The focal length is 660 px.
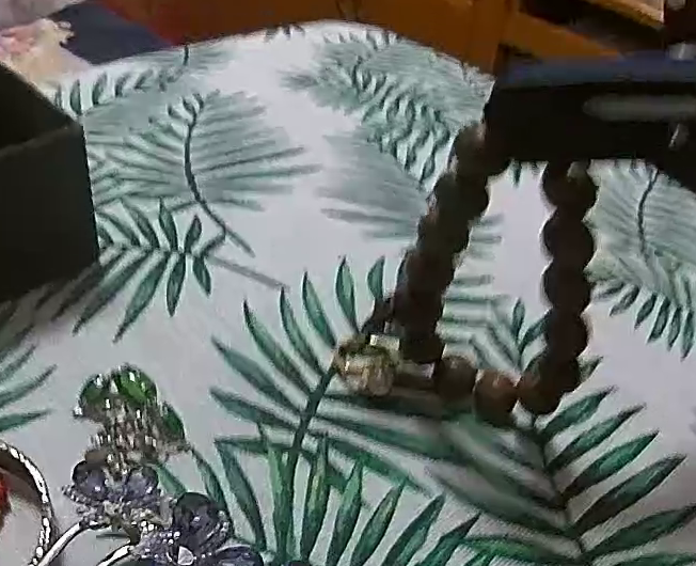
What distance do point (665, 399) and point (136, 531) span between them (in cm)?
18.5

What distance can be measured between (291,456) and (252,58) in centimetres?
30.0

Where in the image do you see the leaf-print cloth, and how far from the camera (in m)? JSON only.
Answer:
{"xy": [597, 545], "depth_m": 0.166}

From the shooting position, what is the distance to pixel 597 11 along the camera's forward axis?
125.3 cm

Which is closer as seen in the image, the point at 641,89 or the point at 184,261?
the point at 641,89

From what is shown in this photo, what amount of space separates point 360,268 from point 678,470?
0.133 m

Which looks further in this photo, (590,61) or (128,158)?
(128,158)

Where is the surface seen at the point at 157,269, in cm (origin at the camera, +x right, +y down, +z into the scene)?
(-6.7, -0.6, 22.9)

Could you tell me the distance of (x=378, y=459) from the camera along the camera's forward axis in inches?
7.02

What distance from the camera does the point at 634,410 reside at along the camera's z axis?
0.687ft

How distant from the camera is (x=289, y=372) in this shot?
0.653 feet

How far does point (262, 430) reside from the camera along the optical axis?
18.0 cm

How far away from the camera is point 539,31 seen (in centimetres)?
120.8

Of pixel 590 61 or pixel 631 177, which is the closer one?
pixel 590 61

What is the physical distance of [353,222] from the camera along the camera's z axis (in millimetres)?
267

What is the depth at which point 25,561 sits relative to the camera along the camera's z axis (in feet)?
0.449

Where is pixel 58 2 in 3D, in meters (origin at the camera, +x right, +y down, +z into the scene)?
(-0.915, -1.003, 1.947)

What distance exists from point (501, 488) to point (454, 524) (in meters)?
0.020

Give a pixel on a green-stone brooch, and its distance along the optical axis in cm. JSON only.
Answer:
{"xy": [128, 407], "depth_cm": 17.7}

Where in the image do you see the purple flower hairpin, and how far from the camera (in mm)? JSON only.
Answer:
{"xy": [202, 556], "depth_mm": 121}

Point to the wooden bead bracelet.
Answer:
[502,287]
